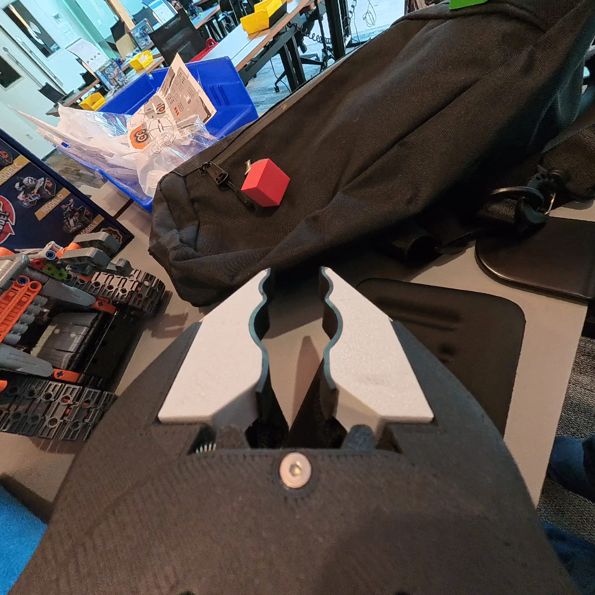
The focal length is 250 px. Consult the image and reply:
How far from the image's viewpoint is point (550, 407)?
0.131m

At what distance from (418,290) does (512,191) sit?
0.083m

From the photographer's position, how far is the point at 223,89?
352mm

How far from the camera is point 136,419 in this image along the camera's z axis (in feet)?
0.203

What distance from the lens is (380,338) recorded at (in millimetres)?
86

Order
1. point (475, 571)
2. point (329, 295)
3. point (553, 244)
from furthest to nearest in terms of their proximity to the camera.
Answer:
point (553, 244)
point (329, 295)
point (475, 571)

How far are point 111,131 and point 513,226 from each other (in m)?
0.517

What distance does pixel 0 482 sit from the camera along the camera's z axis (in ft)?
0.768

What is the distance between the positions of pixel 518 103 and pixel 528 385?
0.156m

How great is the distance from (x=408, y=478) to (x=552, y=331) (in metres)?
0.163

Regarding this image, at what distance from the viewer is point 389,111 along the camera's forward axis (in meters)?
0.168

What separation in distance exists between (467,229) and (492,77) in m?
0.086

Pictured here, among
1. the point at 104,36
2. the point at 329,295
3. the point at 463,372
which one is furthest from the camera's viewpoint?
the point at 104,36

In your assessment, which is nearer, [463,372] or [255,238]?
[463,372]

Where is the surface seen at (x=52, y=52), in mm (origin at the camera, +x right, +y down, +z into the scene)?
(-4305, -4310, 4392)

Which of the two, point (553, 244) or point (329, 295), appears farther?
point (553, 244)

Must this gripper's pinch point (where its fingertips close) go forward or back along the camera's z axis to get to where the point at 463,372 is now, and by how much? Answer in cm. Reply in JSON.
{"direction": "back", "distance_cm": 2.0}

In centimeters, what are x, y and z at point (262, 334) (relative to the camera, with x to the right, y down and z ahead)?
(-1.5, 1.6, 10.6)

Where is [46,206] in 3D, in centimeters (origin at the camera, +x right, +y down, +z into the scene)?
(-30.1, -10.9, 29.9)

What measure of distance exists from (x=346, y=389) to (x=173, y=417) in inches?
1.78

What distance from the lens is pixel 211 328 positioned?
0.090 meters

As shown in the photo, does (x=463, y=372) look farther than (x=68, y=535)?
Yes

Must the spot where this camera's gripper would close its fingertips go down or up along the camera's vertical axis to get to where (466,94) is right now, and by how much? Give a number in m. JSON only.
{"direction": "up", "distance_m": 0.104}

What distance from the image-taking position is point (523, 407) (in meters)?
0.135

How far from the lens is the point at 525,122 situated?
144 mm

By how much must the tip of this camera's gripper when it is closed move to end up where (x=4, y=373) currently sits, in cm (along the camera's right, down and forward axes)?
(-22.9, 7.5, 4.3)

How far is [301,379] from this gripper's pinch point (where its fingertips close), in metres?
0.082
